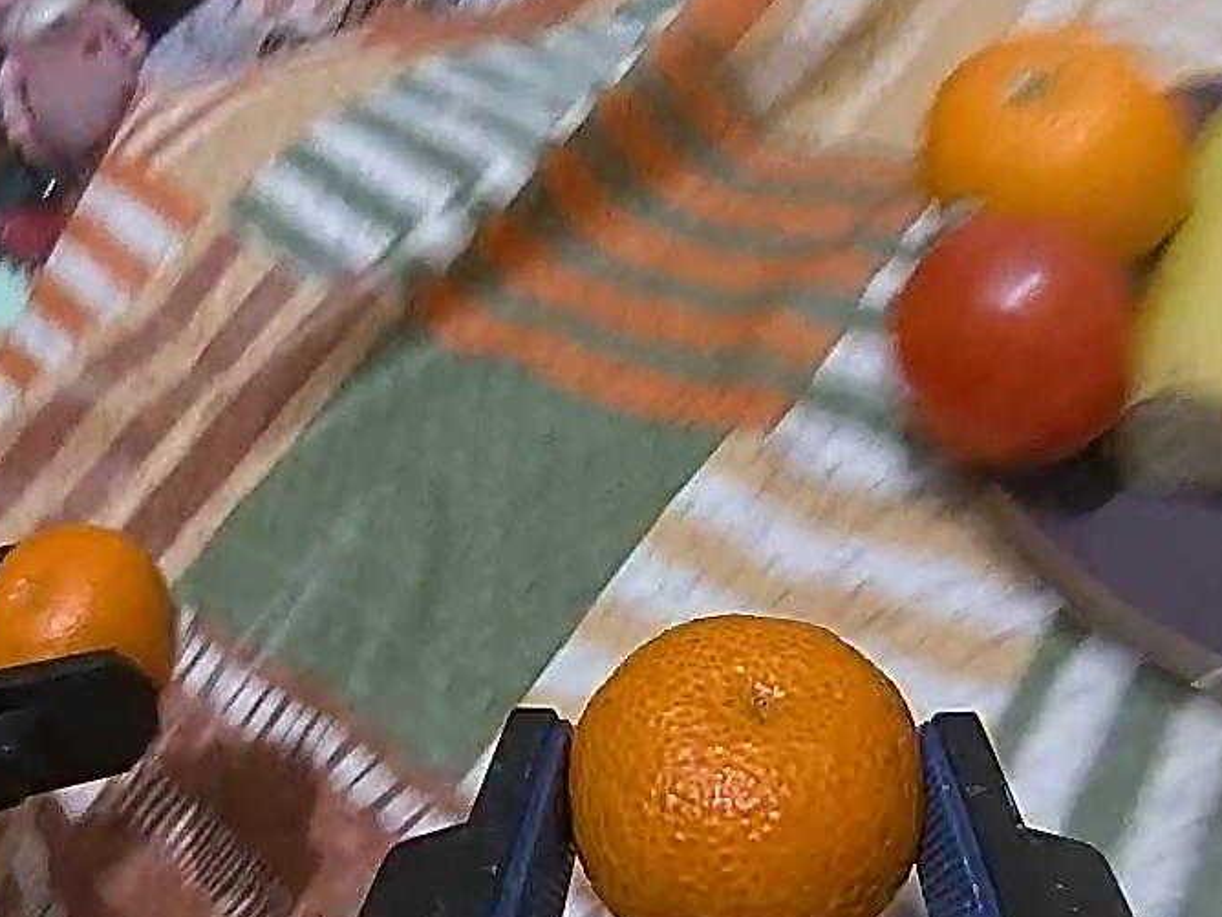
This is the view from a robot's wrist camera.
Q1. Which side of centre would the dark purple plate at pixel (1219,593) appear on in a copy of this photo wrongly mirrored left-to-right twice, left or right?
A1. right

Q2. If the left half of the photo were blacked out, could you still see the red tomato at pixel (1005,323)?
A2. yes

